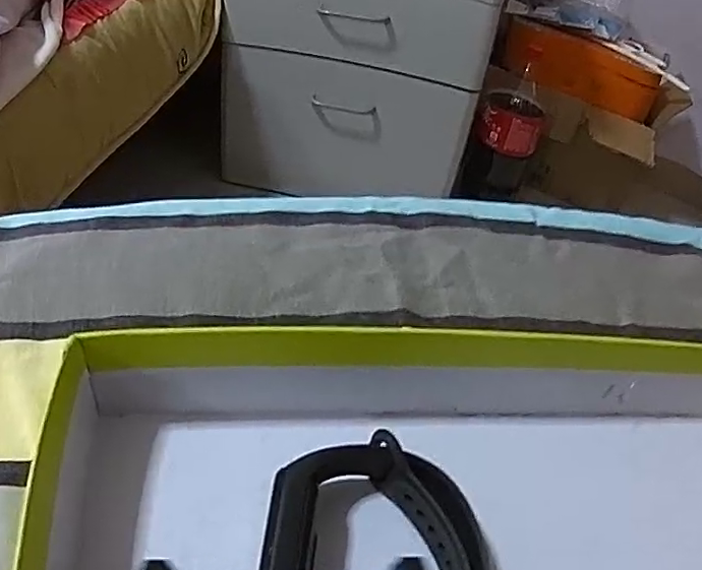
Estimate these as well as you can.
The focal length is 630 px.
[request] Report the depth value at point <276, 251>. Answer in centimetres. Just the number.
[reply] 22.0
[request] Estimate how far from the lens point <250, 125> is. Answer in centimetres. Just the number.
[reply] 98.4
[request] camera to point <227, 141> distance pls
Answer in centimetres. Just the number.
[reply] 101.1
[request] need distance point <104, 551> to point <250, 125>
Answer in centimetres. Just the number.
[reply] 91.6
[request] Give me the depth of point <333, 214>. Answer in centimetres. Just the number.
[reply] 23.9
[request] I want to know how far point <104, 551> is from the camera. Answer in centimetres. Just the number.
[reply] 13.2
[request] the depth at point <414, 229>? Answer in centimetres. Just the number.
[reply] 24.1
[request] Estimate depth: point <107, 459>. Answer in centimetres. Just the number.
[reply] 14.9
